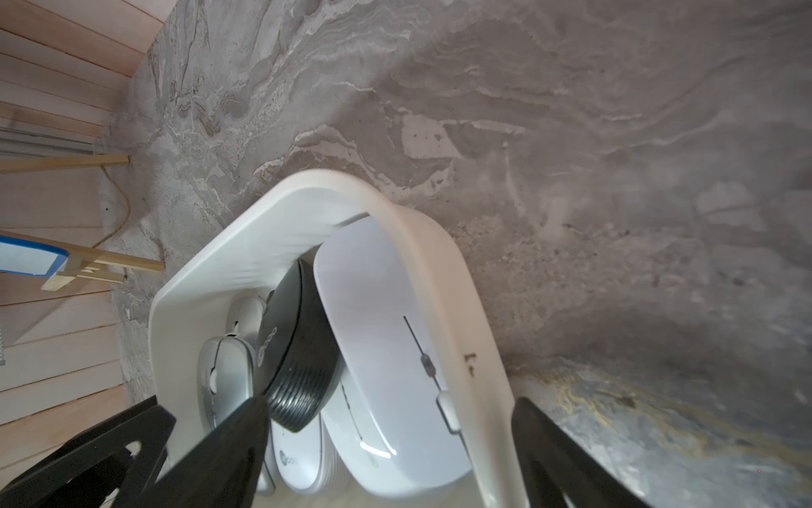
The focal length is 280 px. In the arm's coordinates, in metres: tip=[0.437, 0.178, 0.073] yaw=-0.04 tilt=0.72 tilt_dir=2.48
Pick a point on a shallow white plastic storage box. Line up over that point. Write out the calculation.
Shallow white plastic storage box: at (317, 200)
Where the gripper would land: (459, 351)
Error right in the image ≈ -0.037 m
Error up in the image ≈ 0.068 m
Image right, in the arm's axes = (cos(yaw), sin(yaw)) = (cos(-0.04), sin(-0.04)) = (0.999, -0.040)
Image up, in the arm's axes = (-sin(yaw), cos(yaw)) = (0.040, 0.999)
Move = error right · image right + error up · image up = -0.037 · (0.999, -0.040) + 0.068 · (0.040, 0.999) = (-0.034, 0.069) m
Goal = tip + move = (0.437, 0.178) + (-0.034, 0.069) = (0.403, 0.247) m
Distance to move = √((-0.034)² + 0.069²) = 0.077 m
Already lined up (within 0.02 m)? 0.077 ≥ 0.02, so no
